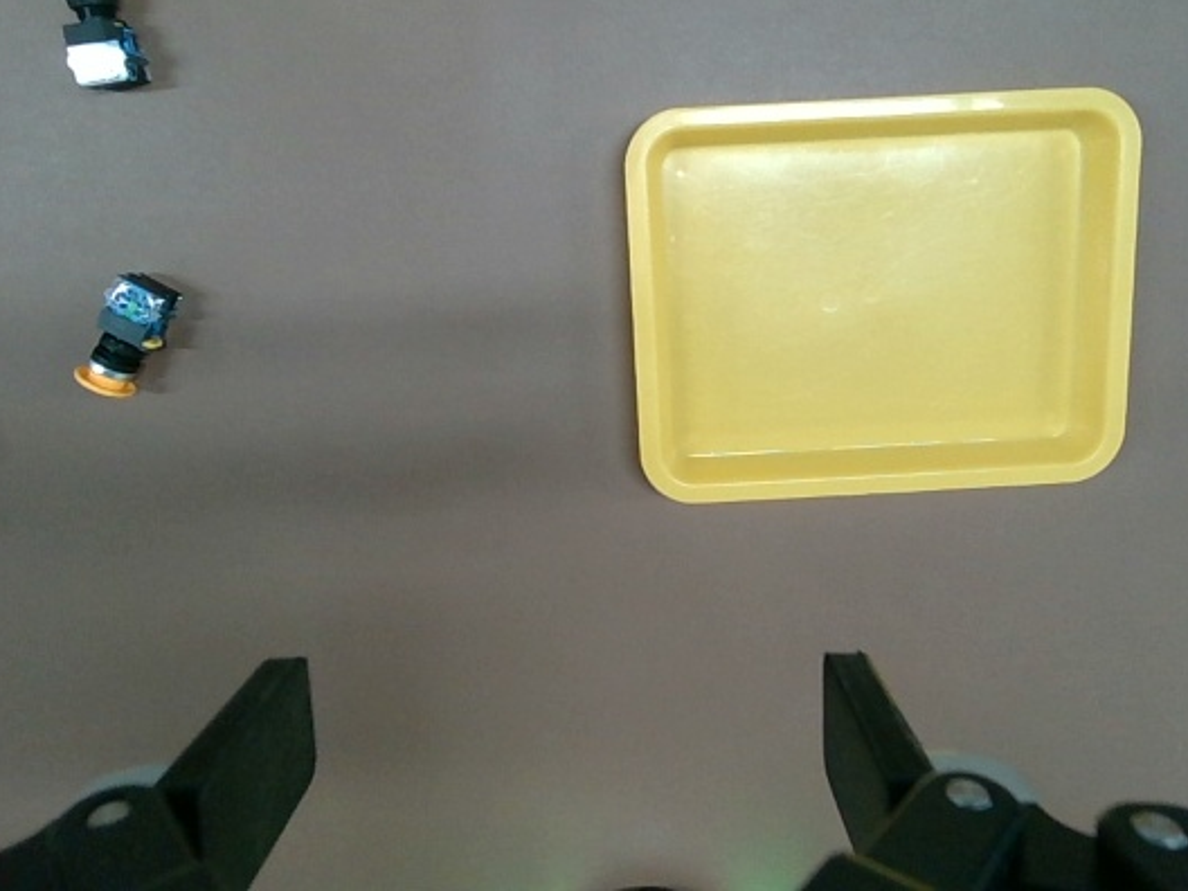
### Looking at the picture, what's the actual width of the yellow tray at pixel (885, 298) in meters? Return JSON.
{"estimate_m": 0.332}

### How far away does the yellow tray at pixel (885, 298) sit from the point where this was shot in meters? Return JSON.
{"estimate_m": 0.601}

